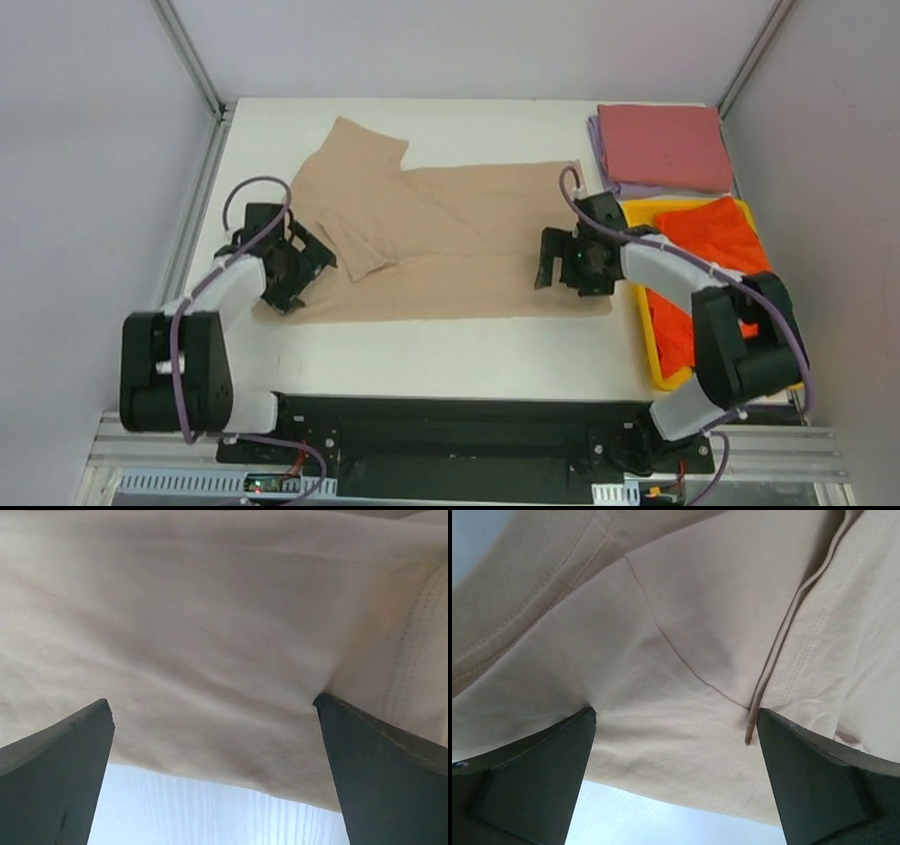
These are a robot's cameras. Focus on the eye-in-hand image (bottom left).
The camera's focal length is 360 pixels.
forward gripper travel left to the tan t-shirt seen at (x=200, y=593) (cm):
3
